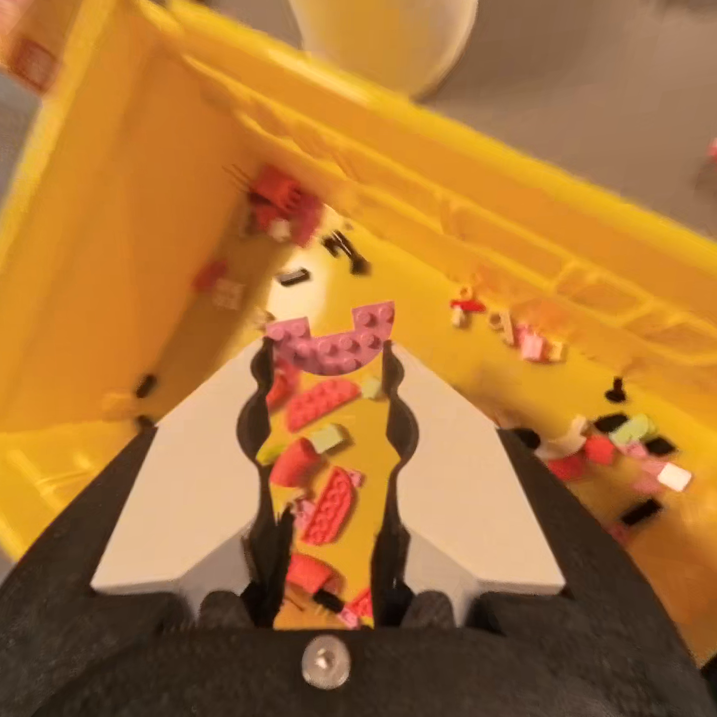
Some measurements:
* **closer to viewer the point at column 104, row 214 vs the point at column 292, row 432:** The point at column 104, row 214.
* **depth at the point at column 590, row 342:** 0.17 meters.
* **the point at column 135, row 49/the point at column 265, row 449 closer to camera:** The point at column 135, row 49.
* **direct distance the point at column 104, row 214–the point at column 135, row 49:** 0.07 meters.
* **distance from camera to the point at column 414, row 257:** 0.21 meters.
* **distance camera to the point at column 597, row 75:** 0.20 meters.
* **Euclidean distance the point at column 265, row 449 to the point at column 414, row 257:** 0.13 meters.
